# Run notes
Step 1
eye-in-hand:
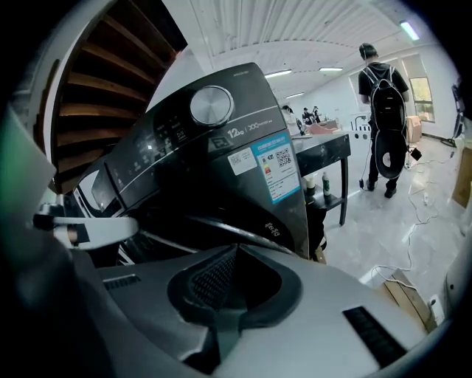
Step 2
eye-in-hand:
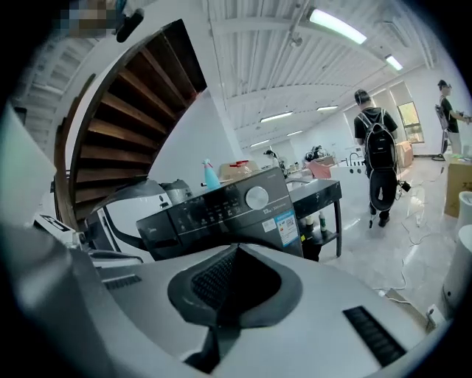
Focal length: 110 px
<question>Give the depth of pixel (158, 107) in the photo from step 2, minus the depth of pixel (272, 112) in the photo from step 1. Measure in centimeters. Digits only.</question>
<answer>94.1</answer>
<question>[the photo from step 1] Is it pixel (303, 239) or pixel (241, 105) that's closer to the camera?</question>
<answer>pixel (241, 105)</answer>
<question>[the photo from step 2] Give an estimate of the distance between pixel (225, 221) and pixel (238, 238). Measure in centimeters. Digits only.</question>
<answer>6.5</answer>
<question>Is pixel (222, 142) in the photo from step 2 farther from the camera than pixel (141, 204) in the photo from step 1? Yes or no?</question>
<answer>yes</answer>
